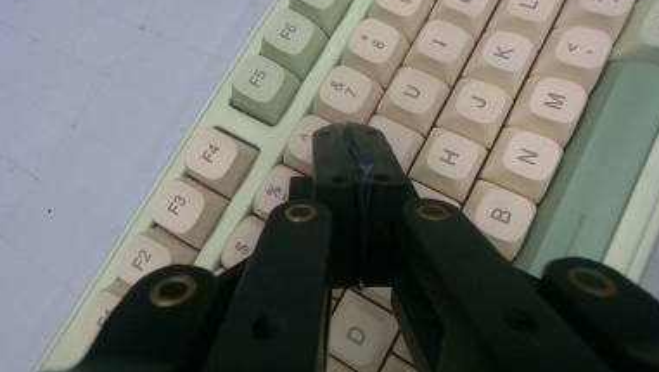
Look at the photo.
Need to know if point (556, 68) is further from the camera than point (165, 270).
Yep
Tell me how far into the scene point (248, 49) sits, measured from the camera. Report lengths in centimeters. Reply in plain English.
Its depth is about 13.0 cm.
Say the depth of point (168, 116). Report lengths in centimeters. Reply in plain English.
The depth is 17.1 cm.
